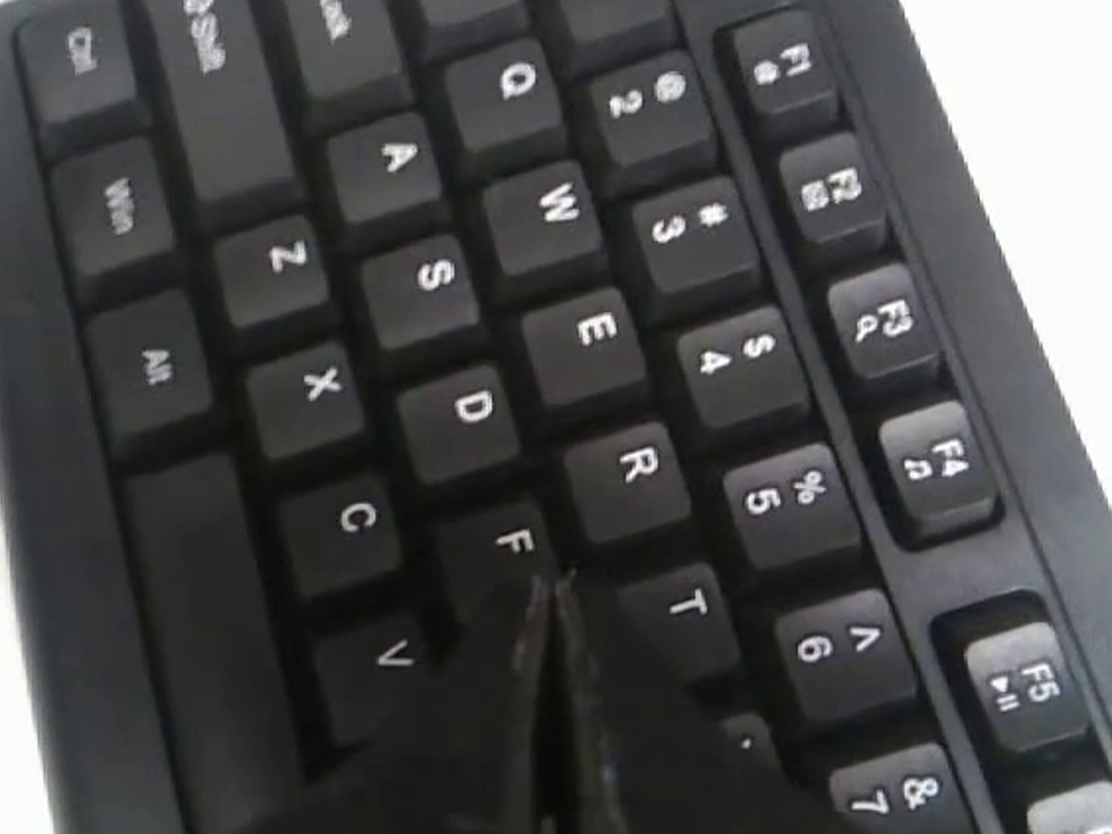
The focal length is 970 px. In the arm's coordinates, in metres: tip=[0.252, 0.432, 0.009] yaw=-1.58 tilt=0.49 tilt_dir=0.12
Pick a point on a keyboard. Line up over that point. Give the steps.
Keyboard: pixel (427, 287)
Spot straight below the gripper: (552, 695)
Gap right in the picture ~ -0.018 m
Gap up in the picture ~ 0.054 m
Picture right, in the arm's axes = (cos(yaw), sin(yaw)) = (cos(-1.58), sin(-1.58)) = (-0.009, -1.000)
Picture up, in the arm's axes = (-sin(yaw), cos(yaw)) = (1.000, -0.009)
Move = gap right * picture right + gap up * picture up = -0.018 * (-0.009, -1.000) + 0.054 * (1.000, -0.009) = (0.054, 0.018) m
Goal = tip + move = (0.252, 0.432) + (0.054, 0.018) = (0.306, 0.450) m
Length of the move = sqrt(0.054**2 + 0.018**2) = 0.057 m
Lined up to begin with (within 0.02 m)? 0.057 >= 0.02, so no
